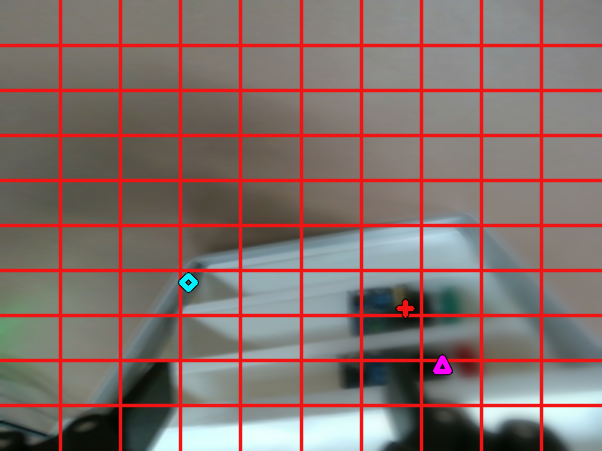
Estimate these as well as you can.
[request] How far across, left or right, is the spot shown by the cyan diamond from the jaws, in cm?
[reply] Left 10 cm
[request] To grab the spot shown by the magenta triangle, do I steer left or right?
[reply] Right
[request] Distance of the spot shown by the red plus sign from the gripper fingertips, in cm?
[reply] 13 cm
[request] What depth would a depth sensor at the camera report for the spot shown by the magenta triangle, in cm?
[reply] 20 cm
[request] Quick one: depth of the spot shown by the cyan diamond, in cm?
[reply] 34 cm
